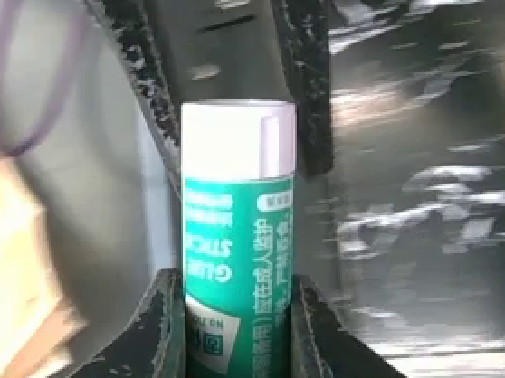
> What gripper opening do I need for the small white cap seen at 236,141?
0.5 in
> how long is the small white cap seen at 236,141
0.7 in
